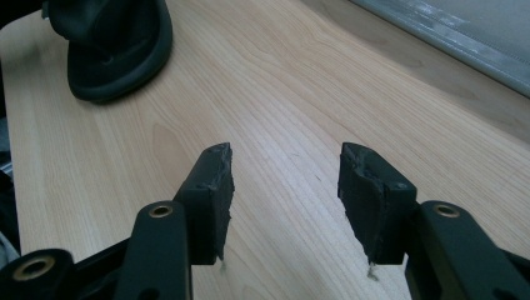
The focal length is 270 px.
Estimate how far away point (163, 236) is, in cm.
6.2
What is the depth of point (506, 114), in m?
0.201
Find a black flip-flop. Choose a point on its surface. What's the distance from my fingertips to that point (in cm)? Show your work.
Where the fingertips would meet: at (285, 170), depth ≈ 11.2 cm
Black flip-flop: at (116, 30), depth ≈ 25.9 cm
Ahead = object depth − fingertip depth = 25.9 − 11.2 = 14.7 cm
Right of the fingertips ≈ -15.0 cm
Down from the fingertips ≈ -12.4 cm
Total distance = √(ahead² + right² + down²) = √(14.7² + (-15.0)² + (-12.4)²) = 24.4 cm
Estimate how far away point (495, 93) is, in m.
0.212
